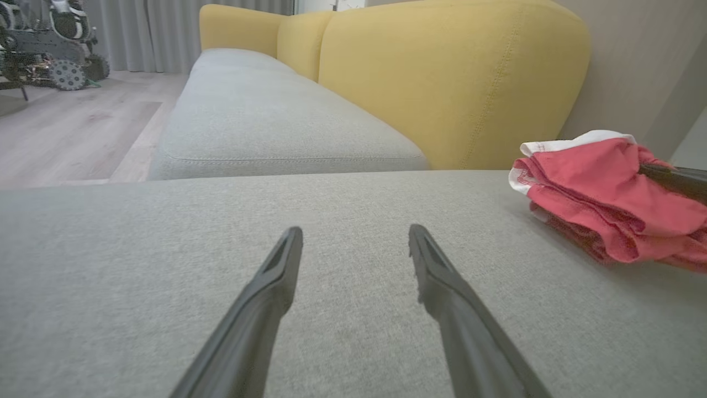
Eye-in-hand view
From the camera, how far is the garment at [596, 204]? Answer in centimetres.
23.9
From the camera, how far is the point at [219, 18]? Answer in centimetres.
207.1
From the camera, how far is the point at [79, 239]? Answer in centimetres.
18.4
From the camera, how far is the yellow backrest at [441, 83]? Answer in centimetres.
62.5
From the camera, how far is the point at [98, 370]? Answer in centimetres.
11.5
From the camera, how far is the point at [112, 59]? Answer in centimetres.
248.5
